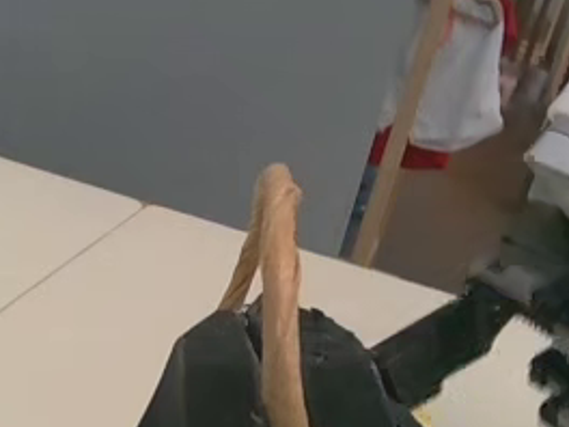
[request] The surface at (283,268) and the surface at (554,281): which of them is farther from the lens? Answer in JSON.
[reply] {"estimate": "surface at (554,281)"}
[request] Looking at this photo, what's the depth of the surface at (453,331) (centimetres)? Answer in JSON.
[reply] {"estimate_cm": 25.7}
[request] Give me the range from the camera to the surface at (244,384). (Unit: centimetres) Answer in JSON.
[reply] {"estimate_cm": 7.0}
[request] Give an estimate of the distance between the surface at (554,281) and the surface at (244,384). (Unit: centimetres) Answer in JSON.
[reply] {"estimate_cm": 19.2}
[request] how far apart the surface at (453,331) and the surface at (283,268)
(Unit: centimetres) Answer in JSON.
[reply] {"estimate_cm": 18.7}
